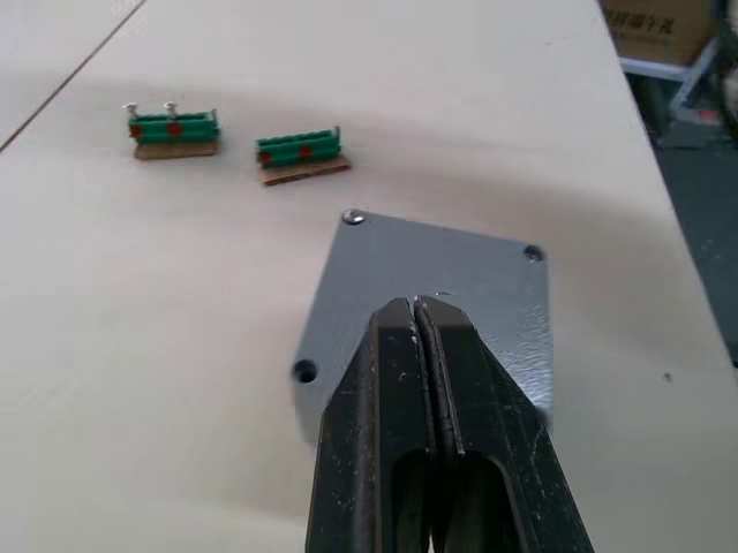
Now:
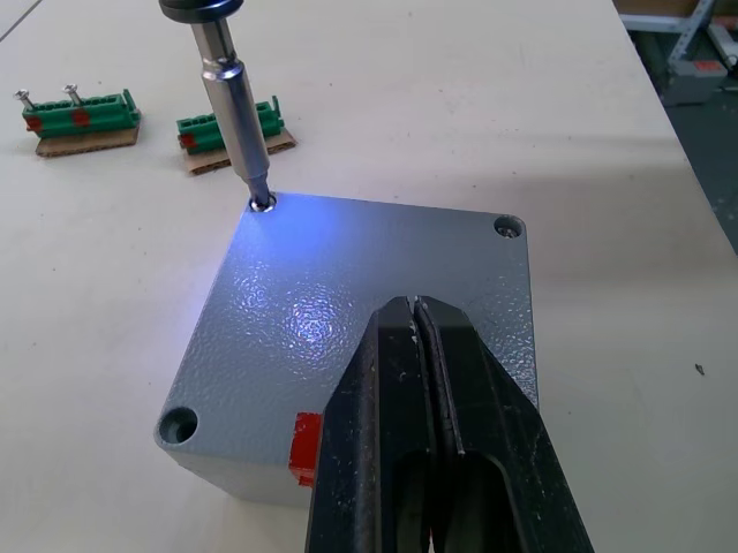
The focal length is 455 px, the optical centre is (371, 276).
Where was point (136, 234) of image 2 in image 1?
[220, 232]
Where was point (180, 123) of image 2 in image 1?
[258, 143]
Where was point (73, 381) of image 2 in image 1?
[177, 345]
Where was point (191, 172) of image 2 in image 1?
[264, 183]
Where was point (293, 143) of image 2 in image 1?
[347, 166]
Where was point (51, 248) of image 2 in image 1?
[150, 237]
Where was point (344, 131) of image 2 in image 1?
[391, 160]
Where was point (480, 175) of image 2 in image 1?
[503, 207]
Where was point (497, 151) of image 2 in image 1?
[518, 188]
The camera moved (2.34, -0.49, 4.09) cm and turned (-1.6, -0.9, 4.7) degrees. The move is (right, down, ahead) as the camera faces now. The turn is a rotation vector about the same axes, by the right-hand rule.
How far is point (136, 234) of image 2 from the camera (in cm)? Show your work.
Same point in image 1: (220, 232)
Lens distortion: small
With the camera's turn undone = (220, 232) rotated by (1.6, 0.9, -4.7) degrees = (224, 232)
Parallax in x = 224 - 136 = 88 px
Pixels from centre = 224 - 371 = -147 px
Depth = (focal length × move right - pixels from centre × move ahead) / parallax = (455 × 2.34 - (-147) × 4.09) / 88 = (1064.7 - (-601.23)) / 88 = 1665.93 / 88 = 18.9 cm
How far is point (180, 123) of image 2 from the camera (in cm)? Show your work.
Same point in image 1: (258, 143)
Lens distortion: small
With the camera's turn undone = (258, 143) rotated by (1.6, 0.9, -4.7) degrees = (254, 139)
Parallax in x = 254 - 180 = 74 px
Pixels from centre = 254 - 371 = -117 px
Depth = (focal length × move right - pixels from centre × move ahead) / parallax = (455 × 2.34 - (-117) × 4.09) / 74 = (1064.7 - (-478.53)) / 74 = 1543.23 / 74 = 20.9 cm
